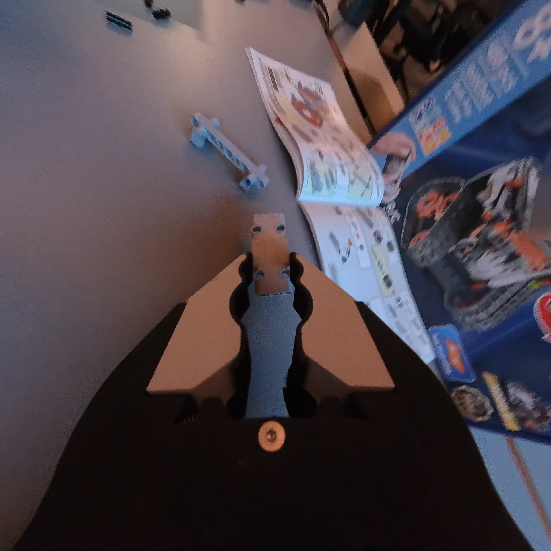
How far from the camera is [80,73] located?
0.151 m

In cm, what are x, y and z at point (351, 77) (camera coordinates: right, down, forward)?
(12.0, -31.1, 36.4)

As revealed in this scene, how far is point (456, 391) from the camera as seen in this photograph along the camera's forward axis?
0.231 m

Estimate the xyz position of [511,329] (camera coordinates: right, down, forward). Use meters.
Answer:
(0.195, 0.045, 0.191)

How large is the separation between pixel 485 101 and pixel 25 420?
352 mm

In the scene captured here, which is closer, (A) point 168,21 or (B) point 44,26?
(B) point 44,26

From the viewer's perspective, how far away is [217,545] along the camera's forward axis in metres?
0.037

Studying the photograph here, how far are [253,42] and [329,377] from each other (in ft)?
1.152

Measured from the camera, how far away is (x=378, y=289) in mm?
234

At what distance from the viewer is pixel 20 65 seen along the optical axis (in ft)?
0.441

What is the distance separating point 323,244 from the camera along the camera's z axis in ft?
0.668

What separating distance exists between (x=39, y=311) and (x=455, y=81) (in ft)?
1.119

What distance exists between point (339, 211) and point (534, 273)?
0.517 feet

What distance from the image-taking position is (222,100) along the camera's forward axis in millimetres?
208

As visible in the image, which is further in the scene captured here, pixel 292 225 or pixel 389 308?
pixel 389 308

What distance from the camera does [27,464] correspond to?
0.301ft

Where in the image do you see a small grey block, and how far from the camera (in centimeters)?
(270, 260), 14.7 centimeters
